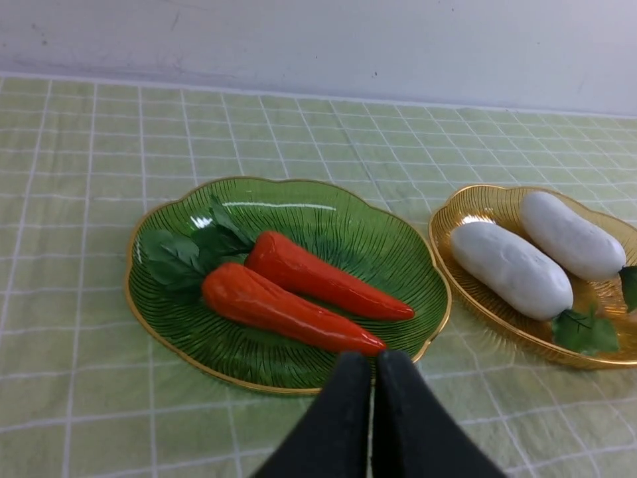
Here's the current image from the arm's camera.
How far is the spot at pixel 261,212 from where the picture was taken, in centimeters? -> 53.9 cm.
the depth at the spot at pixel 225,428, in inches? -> 15.2 in.
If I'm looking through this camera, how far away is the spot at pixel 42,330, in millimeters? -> 426 mm.
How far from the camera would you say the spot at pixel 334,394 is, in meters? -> 0.095 m.
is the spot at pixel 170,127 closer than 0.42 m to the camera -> No.
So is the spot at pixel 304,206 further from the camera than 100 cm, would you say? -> No.
